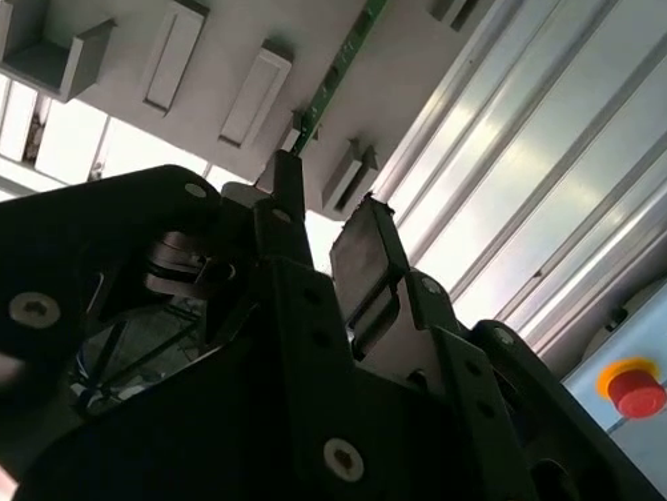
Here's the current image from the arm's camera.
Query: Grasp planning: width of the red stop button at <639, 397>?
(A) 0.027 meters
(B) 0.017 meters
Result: (A) 0.027 meters
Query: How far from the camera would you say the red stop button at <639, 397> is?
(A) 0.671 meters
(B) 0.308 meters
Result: (B) 0.308 meters
